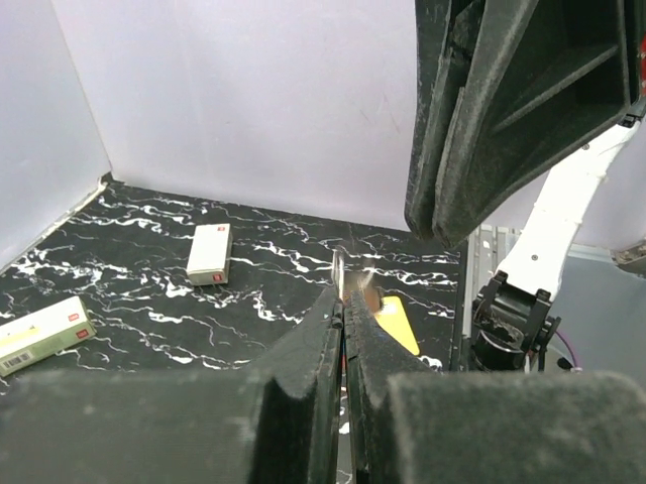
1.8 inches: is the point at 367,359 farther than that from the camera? Yes.
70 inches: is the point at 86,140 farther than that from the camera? No.
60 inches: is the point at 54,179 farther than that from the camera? No.
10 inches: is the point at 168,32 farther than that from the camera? Yes.
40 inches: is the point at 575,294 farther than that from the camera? No.
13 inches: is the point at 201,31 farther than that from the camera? Yes.
